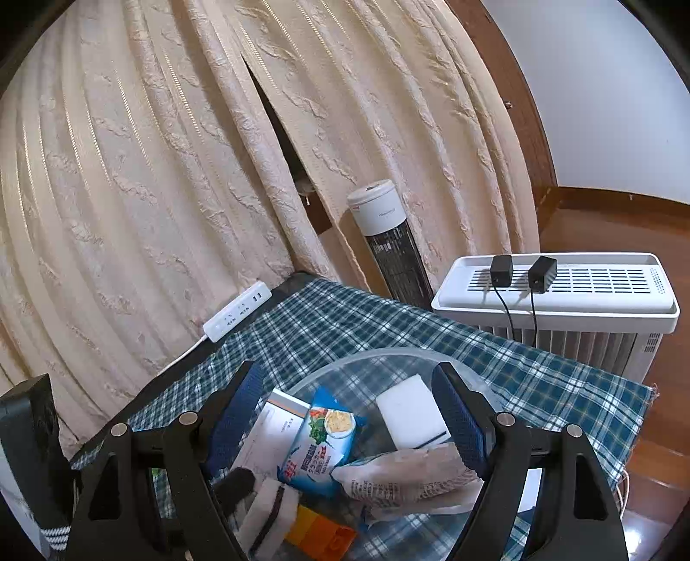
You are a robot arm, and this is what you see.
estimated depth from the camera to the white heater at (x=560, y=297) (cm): 36.4
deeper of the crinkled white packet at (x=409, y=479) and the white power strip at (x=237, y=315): white power strip
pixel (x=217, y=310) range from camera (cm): 59.1
